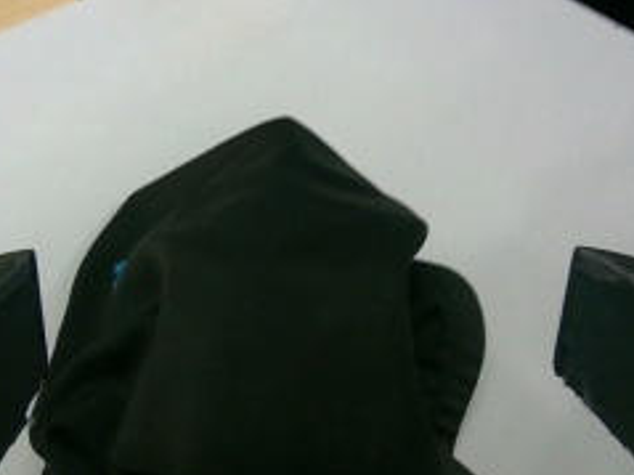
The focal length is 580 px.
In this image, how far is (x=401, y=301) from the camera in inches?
5.39

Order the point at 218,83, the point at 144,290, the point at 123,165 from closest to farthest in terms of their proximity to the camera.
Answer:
the point at 144,290, the point at 123,165, the point at 218,83

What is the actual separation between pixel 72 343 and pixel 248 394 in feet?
0.412

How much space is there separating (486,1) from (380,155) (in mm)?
180

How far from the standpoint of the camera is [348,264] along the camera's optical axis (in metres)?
0.144

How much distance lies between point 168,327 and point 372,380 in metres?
0.049

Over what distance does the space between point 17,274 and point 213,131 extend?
25.4cm

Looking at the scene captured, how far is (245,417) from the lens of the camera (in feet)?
0.377

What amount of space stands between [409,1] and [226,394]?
0.366 metres

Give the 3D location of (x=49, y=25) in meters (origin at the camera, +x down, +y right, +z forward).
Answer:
(-0.136, -0.171, 0.349)

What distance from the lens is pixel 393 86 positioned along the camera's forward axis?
0.362 m

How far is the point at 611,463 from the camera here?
0.250 metres

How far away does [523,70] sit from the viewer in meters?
0.387

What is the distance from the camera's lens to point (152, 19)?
366mm

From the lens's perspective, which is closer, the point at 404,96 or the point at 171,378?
the point at 171,378

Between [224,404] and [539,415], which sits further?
[539,415]

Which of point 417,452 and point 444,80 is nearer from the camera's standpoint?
point 417,452

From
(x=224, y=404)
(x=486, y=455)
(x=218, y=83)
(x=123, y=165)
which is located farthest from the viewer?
(x=218, y=83)

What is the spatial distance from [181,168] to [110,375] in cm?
11.9

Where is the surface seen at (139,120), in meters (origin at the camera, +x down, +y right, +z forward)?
(-0.066, -0.101, 0.316)

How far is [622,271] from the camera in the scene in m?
0.081

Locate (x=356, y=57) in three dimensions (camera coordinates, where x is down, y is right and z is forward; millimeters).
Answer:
(-116, 24, 372)

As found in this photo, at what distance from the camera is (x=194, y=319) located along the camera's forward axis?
133 millimetres
